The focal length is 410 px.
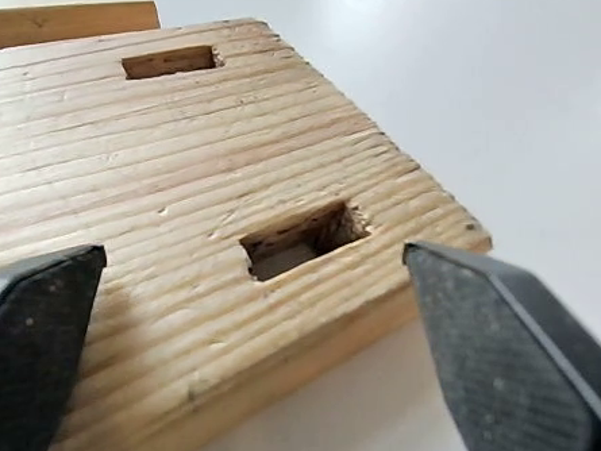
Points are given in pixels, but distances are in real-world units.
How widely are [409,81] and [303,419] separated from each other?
0.556 feet

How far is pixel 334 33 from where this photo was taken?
22.6cm

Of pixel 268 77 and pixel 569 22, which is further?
pixel 569 22

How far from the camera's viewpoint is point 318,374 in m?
0.108

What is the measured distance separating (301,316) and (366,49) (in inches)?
6.85

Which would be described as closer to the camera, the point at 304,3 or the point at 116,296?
the point at 116,296

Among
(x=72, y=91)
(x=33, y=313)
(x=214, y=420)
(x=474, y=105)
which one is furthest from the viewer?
(x=474, y=105)

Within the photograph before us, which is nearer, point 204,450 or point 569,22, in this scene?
point 204,450

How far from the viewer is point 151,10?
0.559 feet

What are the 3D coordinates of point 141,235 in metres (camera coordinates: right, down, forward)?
(-0.042, 0.003, 0.106)

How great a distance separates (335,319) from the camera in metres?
0.096

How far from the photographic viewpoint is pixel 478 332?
7.2 cm

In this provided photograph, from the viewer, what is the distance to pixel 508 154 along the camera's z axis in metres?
0.186

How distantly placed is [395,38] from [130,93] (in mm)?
160

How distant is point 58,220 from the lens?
0.101 m

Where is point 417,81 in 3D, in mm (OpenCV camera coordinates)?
(58, -72, 211)

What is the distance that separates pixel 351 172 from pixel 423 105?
3.54 inches

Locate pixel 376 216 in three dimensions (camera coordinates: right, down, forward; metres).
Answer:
(0.021, -0.002, 0.119)

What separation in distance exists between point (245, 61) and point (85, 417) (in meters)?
0.127

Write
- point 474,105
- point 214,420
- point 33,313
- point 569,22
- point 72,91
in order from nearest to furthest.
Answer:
point 33,313
point 214,420
point 72,91
point 474,105
point 569,22

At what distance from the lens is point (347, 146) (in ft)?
0.446

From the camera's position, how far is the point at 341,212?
0.402 ft
